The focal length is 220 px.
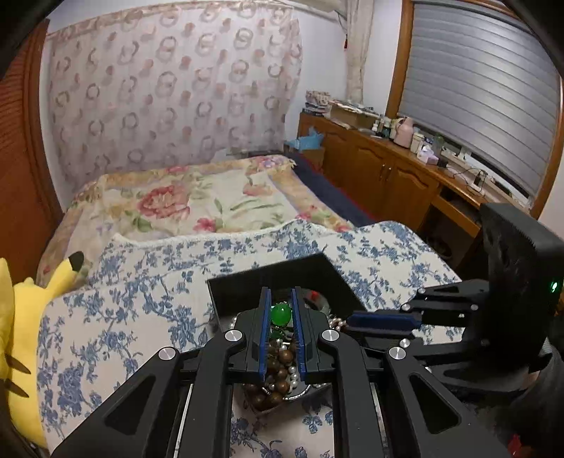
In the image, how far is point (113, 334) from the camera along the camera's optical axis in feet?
0.569

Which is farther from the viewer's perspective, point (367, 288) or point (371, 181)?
point (371, 181)

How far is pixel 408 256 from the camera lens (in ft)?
1.117

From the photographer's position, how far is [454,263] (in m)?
1.256

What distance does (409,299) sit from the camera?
26.8 centimetres

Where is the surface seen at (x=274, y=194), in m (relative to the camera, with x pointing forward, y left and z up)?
(1.004, 0.036, 0.214)

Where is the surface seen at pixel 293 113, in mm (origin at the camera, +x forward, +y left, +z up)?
(1924, -114, 1278)

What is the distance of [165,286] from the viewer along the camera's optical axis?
23.9cm

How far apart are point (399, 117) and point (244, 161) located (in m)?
1.416

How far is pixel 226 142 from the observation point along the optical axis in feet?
5.972

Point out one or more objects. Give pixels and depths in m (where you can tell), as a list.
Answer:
- green bead necklace [281,314]
- wooden cabinet [388,176]: 1.313 m
- floral quilt [197,201]: 0.895 m
- yellow plush toy [21,335]

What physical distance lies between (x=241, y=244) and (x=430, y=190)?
3.722 feet

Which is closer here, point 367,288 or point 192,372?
point 192,372

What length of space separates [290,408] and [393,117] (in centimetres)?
207.0

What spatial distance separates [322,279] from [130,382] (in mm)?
215

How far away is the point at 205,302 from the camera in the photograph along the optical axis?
9.20 inches

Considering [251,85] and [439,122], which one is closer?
[439,122]

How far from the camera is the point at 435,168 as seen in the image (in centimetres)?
109.4
